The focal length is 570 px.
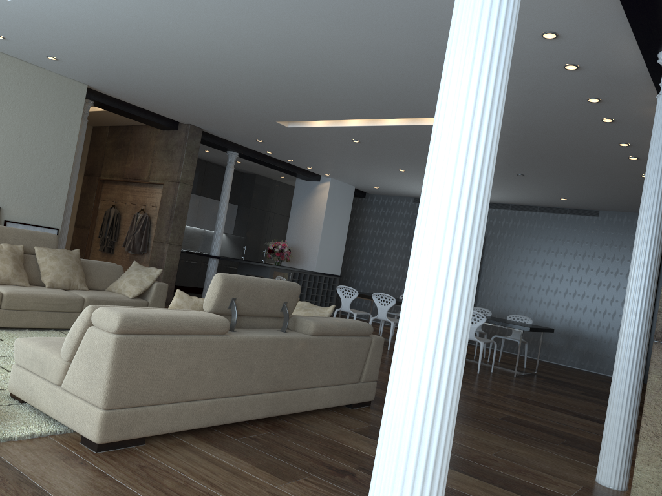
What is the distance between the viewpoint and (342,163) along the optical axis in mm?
10494

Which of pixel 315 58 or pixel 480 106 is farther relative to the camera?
pixel 315 58

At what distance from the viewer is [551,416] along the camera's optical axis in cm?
571

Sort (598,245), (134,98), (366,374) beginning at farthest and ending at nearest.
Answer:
(598,245), (134,98), (366,374)

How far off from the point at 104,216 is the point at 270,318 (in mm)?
7467

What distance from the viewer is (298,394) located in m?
4.01

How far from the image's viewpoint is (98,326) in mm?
2920

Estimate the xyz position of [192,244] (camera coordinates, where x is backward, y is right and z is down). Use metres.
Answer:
(-13.44, -3.25, -0.08)

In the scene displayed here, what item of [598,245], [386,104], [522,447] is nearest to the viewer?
[522,447]

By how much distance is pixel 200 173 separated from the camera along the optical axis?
12920mm

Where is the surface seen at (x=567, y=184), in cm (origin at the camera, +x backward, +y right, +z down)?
(-898, 371, -100)

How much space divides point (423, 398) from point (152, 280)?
18.4 ft

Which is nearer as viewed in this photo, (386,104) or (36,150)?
(386,104)

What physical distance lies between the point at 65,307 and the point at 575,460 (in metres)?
4.75

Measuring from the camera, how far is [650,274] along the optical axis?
3719 mm

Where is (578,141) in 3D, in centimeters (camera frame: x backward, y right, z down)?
(-659, 285, -122)

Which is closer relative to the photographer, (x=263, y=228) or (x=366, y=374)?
(x=366, y=374)

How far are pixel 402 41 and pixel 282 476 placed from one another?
343cm

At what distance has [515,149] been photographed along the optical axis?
7416 millimetres

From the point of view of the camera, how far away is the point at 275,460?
3.14 m

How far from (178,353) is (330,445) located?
114cm

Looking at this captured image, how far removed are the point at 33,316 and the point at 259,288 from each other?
9.47 ft

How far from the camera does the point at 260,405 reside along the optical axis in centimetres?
370
